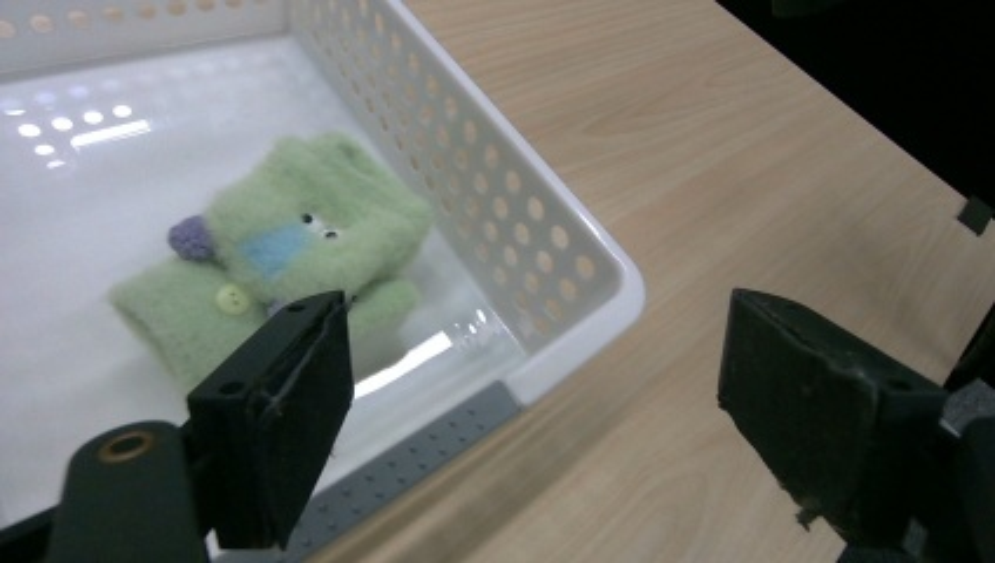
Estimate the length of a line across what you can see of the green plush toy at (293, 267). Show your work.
Actual size: about 10.8 cm
Edges: (170, 366), (399, 183)
Size in the image = sqrt((399 - 170)^2 + (366 - 183)^2) = 293 px
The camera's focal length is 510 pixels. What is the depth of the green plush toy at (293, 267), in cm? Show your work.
Depth = focal length * actual size / size in the image = 510 * 10.8 / 293 = 18.8 cm
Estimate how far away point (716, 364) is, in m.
0.265
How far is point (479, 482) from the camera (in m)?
0.204
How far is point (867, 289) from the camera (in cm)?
32.6
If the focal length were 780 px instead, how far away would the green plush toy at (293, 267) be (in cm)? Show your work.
Depth = focal length * actual size / size in the image = 780 * 10.8 / 293 = 28.8 cm
